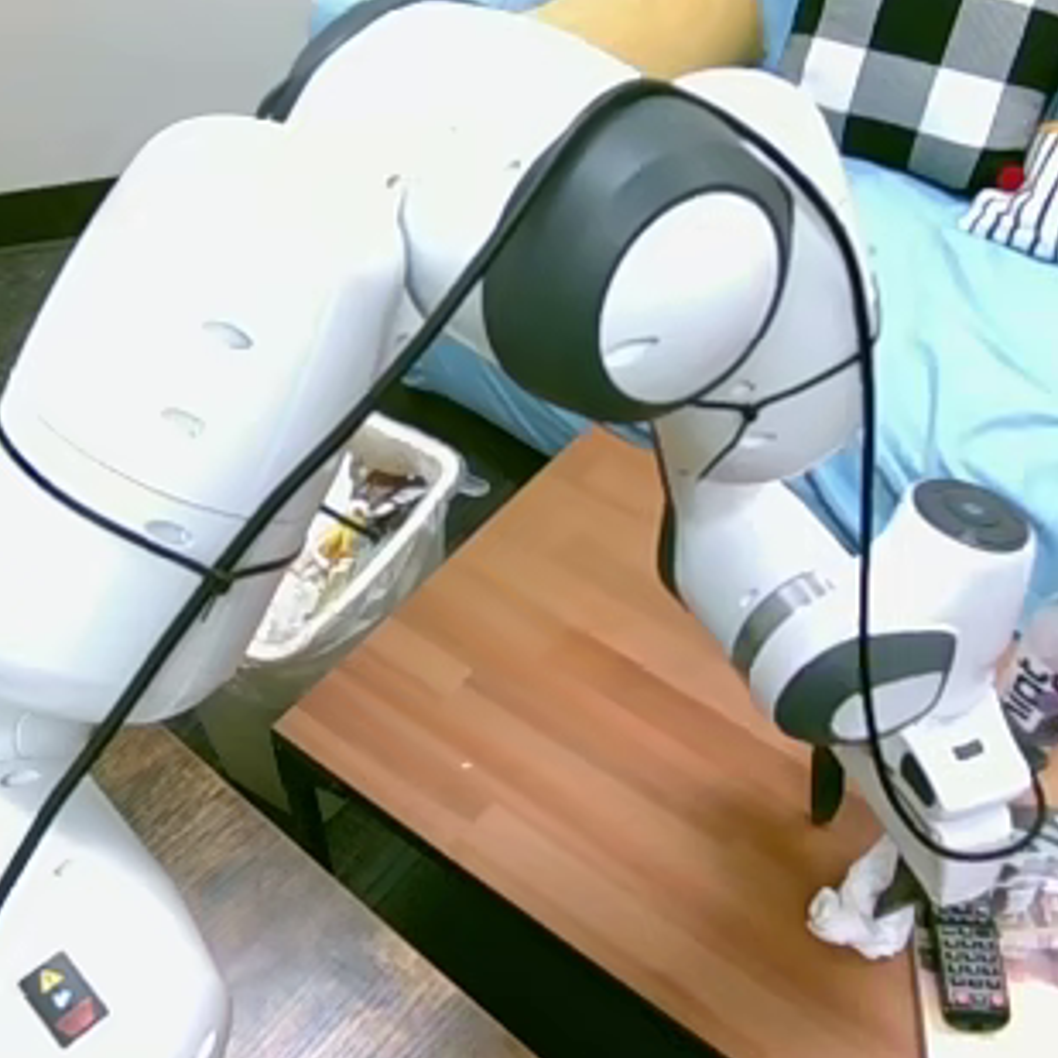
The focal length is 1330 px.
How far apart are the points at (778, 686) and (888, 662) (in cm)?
6.0
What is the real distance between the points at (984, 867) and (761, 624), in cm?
22.4
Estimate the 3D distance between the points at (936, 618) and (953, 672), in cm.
3.4
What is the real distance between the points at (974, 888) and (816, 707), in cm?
20.1
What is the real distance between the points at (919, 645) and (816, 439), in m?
0.209
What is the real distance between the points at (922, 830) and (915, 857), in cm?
2.5
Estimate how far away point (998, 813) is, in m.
0.798
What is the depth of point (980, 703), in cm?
79.9
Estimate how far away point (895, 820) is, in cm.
86.1
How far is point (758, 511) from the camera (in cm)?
78.0
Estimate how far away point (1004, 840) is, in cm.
80.0
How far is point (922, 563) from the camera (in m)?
0.723
